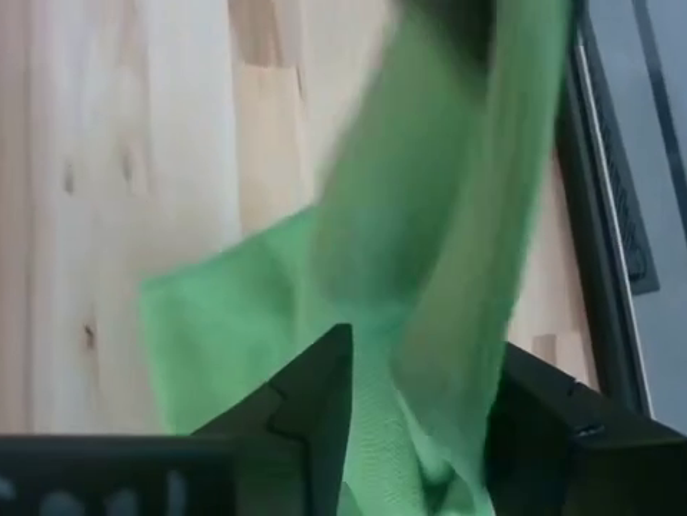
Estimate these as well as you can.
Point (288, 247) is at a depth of 251 mm.
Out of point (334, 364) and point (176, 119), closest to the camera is point (334, 364).
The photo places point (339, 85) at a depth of 287 mm.
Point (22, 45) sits 237 mm from the camera.
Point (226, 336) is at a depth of 236 mm.
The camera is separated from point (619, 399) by 290 mm.
